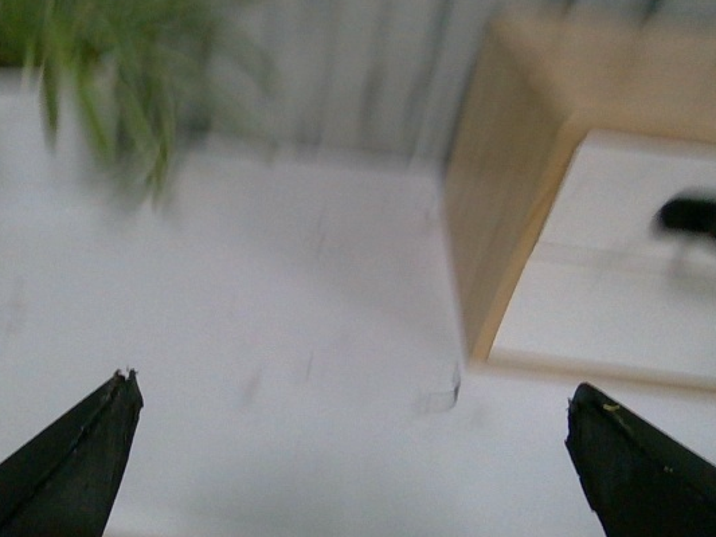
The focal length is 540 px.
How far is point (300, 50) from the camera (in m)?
0.600
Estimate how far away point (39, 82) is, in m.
0.483
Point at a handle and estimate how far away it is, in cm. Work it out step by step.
Pixel: (692, 218)
Opposite edges: (690, 233), (700, 193)
Span in pixels = √((700 - 690)² + (233 - 193)²) = 41 px
True span ≈ 2.4 cm
Distance = focal length · true span / span in pixels = 540 · 2.4 / 41 = 31.6 cm
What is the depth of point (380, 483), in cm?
34.6
